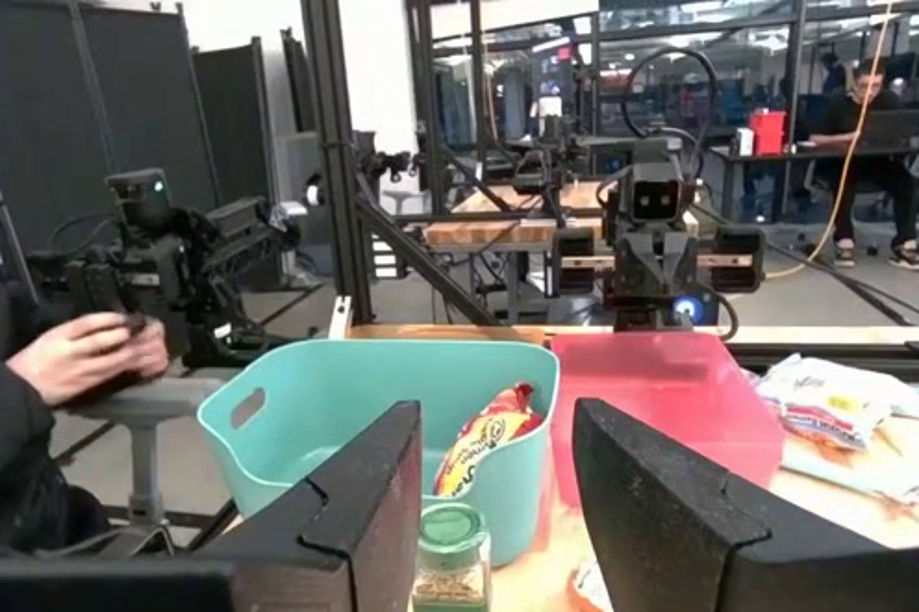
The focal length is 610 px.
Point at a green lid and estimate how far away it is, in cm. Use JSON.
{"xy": [453, 535], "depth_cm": 33.0}
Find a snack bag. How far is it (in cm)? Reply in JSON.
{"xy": [506, 420], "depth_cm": 46.6}
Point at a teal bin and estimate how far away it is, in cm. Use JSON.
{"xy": [317, 388], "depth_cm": 60.2}
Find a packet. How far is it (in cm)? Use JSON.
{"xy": [832, 399], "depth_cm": 56.5}
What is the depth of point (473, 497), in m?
0.40
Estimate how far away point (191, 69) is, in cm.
331.2
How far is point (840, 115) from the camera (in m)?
3.84
